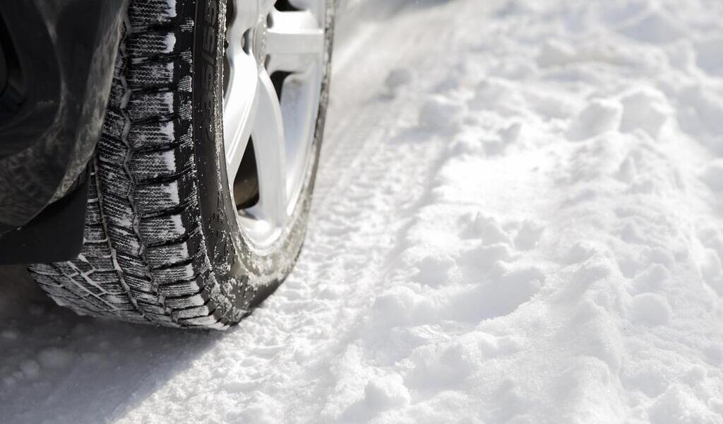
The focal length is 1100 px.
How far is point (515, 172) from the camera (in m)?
1.380
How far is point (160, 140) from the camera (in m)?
0.903
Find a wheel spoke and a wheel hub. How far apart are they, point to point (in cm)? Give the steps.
Wheel spoke: pixel (270, 153), depth ≈ 116.7 cm
Wheel hub: pixel (260, 40), depth ≈ 110.3 cm
Offset in the image plane ≈ 11.0 cm
Depth offset = 116.7 - 110.3 = 6.4 cm
Distance = √(offset in the image plane² + depth offset²) = √(11.0² + 6.4²) = 12.7 cm
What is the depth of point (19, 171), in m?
0.836
